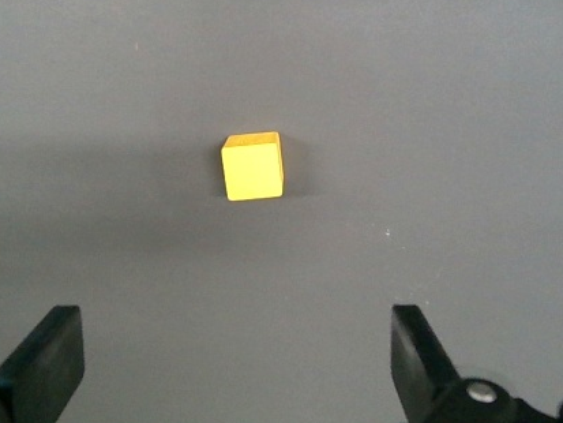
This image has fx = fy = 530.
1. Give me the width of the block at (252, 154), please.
About 5.3 centimeters.
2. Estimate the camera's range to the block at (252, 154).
Maybe 47.3 centimeters.
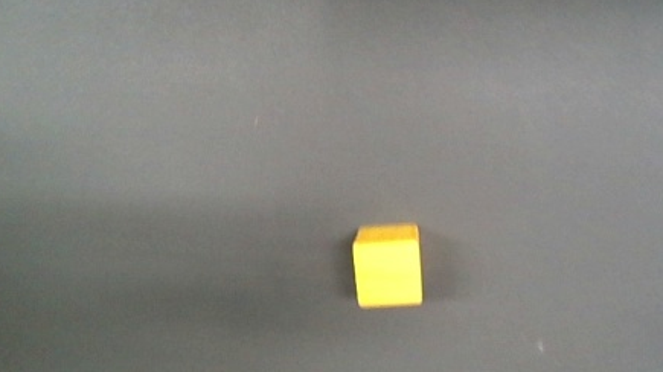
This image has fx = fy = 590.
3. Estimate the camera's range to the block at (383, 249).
Maybe 45.3 centimeters.
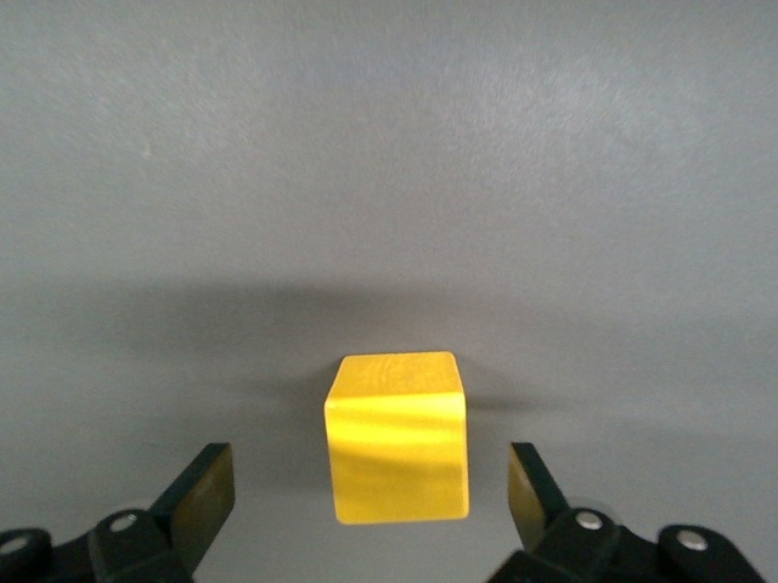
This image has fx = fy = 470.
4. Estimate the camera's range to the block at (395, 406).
Maybe 16.2 centimeters.
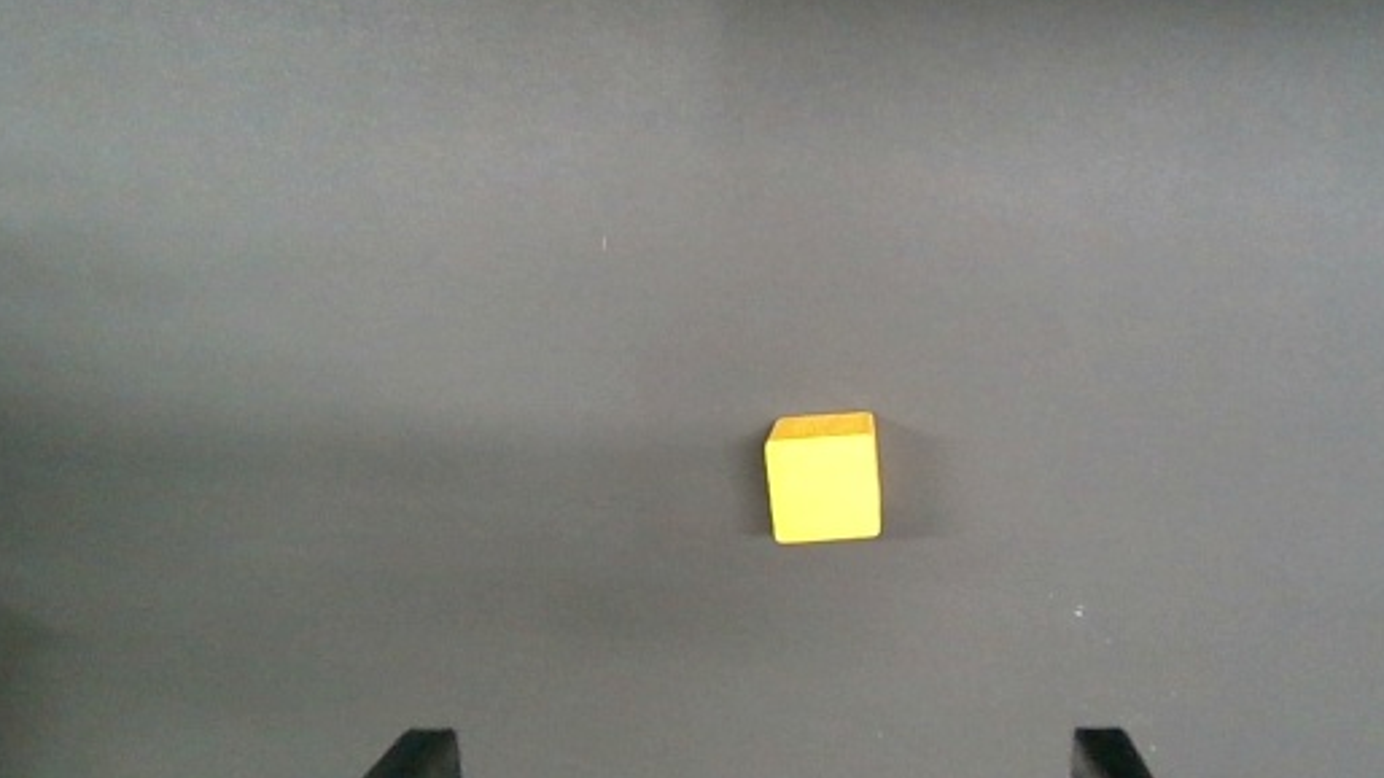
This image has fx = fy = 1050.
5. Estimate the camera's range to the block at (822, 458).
Maybe 48.8 centimeters.
